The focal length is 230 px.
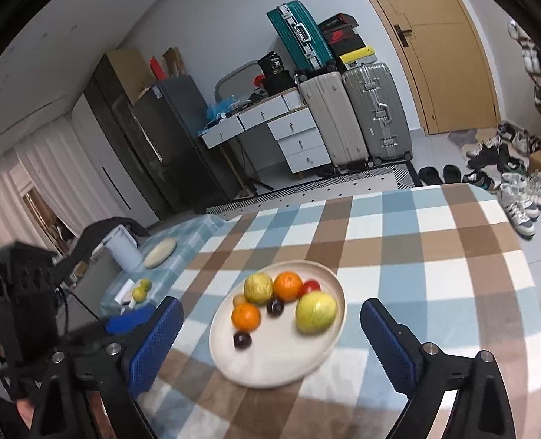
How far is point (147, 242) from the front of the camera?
4.243 feet

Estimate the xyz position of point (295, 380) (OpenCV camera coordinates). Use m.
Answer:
(0.028, 0.181, 0.209)

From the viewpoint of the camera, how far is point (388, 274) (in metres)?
0.275

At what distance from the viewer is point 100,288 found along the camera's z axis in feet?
3.330

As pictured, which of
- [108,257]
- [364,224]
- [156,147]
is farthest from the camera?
[156,147]

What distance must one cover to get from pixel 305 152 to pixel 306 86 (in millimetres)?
536

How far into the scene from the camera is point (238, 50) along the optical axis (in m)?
1.735

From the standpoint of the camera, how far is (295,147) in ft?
5.695

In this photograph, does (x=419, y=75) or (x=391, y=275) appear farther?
(x=419, y=75)

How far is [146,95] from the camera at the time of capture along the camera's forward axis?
1743 millimetres

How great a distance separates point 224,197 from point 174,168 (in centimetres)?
64.8

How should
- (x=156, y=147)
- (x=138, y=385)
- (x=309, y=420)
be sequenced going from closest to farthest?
1. (x=138, y=385)
2. (x=309, y=420)
3. (x=156, y=147)

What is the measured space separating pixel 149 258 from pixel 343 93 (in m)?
1.554

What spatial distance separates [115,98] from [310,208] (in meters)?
2.750

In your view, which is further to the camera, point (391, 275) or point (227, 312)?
point (227, 312)

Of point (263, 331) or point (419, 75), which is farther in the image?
point (419, 75)

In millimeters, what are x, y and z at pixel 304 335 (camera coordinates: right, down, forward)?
(42, 144, 255)

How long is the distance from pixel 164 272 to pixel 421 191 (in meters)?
0.878

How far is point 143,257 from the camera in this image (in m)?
1.096

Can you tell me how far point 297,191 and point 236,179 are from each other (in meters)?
0.807

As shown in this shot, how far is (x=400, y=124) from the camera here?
1310 mm

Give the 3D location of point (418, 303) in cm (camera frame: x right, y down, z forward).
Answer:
(17.7, 9.7, 21.6)

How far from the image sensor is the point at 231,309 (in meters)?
0.336
